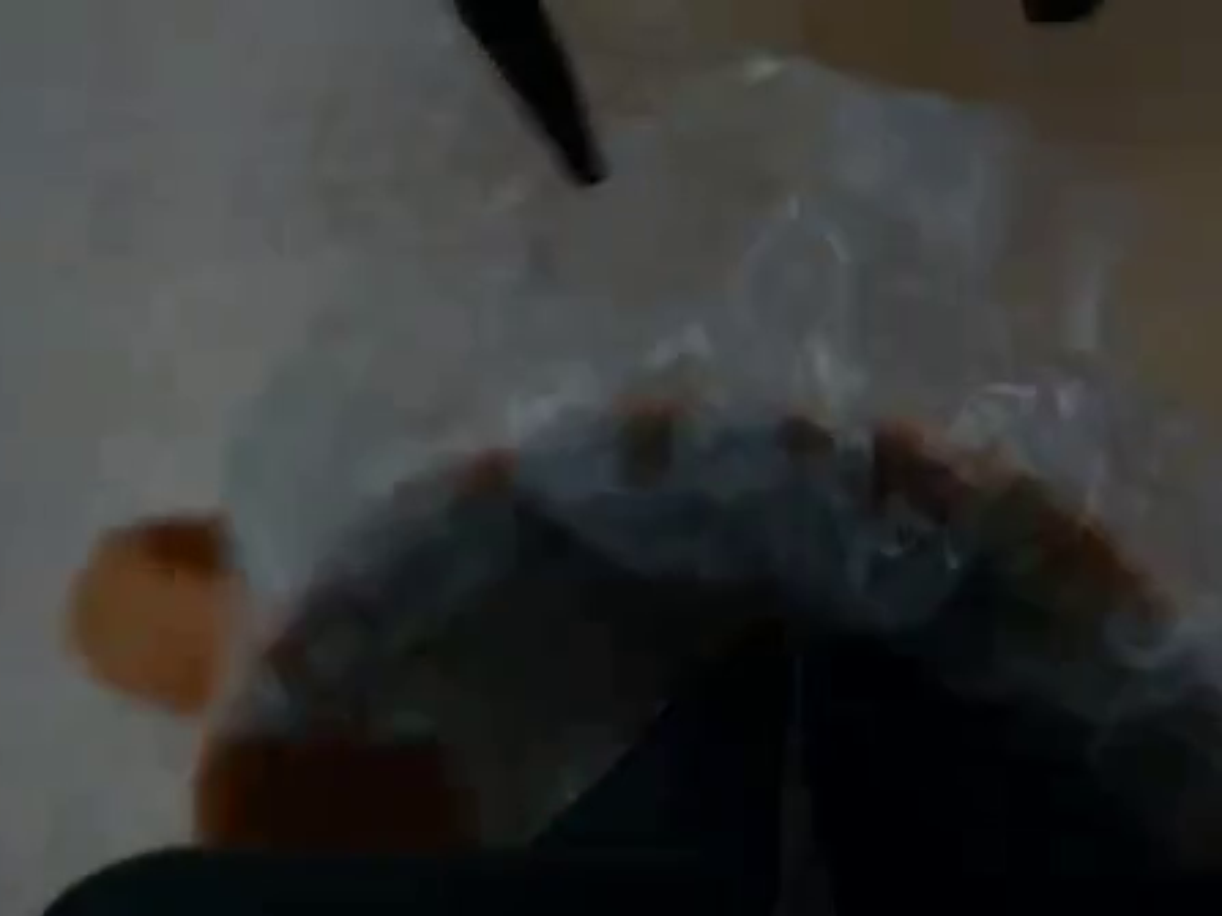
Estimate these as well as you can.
Does a 0.66 inches opening suffice to grasp the handle across its width? Yes or no?
no
i need the depth for the handle
Measure in inches. Tell me briefly.
I'd say 6 inches.
